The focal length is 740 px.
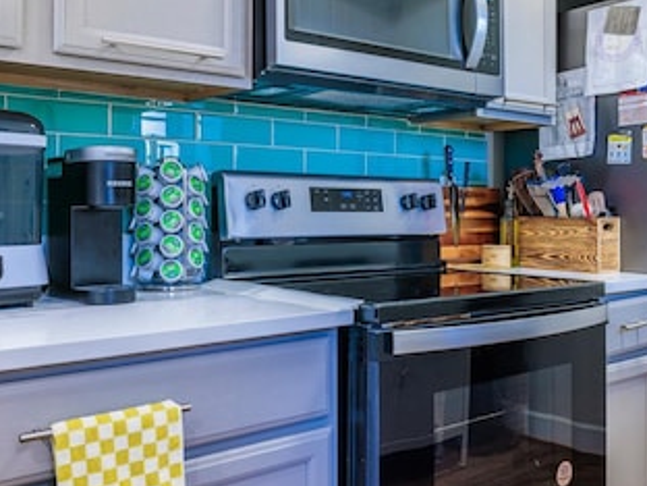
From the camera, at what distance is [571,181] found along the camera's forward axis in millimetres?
2333

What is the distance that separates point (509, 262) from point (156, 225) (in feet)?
4.02

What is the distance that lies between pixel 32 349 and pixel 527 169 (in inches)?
75.1

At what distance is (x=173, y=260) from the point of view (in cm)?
175

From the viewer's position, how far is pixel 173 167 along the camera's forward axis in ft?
5.82

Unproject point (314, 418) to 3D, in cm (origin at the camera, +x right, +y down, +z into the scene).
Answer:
(-2, 33, 143)

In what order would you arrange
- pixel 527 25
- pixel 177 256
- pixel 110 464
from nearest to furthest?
pixel 110 464
pixel 177 256
pixel 527 25

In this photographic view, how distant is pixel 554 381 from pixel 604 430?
0.27 metres

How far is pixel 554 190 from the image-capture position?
236 centimetres

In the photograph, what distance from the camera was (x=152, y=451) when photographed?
3.90 ft

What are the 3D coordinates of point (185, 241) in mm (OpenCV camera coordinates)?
(-323, -5, 1768)

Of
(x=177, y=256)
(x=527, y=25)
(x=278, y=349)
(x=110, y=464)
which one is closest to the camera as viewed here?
(x=110, y=464)

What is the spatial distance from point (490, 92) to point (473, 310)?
0.76m

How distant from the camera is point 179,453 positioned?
122cm

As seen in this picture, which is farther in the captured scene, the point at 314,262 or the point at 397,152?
the point at 397,152

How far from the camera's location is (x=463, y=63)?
6.47ft

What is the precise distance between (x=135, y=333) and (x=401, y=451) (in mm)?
575

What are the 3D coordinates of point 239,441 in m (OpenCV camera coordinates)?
(-0.15, 0.35, 1.34)

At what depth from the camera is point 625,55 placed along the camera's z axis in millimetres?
2248

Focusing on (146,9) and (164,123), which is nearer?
(146,9)

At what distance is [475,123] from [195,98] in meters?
1.02

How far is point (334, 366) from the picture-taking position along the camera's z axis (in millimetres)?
1456

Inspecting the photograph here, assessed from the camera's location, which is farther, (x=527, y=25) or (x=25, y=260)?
(x=527, y=25)
